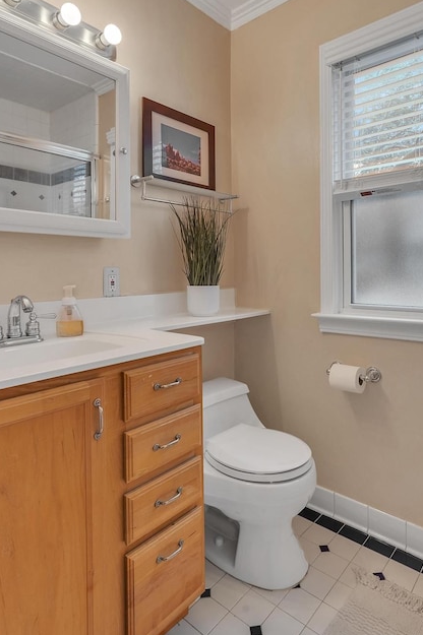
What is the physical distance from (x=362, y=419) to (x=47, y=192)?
156cm

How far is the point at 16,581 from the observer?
0.98 m

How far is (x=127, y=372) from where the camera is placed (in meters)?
1.14

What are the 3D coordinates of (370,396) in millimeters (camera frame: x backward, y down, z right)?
(-1766, 335, 693)

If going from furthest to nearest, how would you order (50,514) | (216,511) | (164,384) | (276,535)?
(216,511) > (276,535) > (164,384) > (50,514)

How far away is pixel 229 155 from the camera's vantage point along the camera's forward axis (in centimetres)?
218

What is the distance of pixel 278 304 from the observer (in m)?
2.07

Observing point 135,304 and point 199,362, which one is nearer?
point 199,362

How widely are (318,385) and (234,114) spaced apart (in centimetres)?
150

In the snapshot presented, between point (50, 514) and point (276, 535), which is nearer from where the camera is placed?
point (50, 514)

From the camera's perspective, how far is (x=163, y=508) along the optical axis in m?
1.27

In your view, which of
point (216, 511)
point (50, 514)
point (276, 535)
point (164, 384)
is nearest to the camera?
point (50, 514)

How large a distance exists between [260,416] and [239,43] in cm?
201

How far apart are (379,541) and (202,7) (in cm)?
264

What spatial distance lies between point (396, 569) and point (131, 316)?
1446mm

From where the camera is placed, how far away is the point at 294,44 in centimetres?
184

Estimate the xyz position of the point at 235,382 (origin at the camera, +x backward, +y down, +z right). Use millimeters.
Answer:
(-2059, 307, 126)

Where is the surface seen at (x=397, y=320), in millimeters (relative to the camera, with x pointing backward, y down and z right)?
(-1608, 8, 753)

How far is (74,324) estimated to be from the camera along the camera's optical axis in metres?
1.49

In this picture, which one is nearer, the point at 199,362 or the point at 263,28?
the point at 199,362

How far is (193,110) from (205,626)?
6.87 feet

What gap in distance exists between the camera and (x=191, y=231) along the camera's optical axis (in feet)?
6.27

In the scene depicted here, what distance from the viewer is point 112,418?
1.13 meters
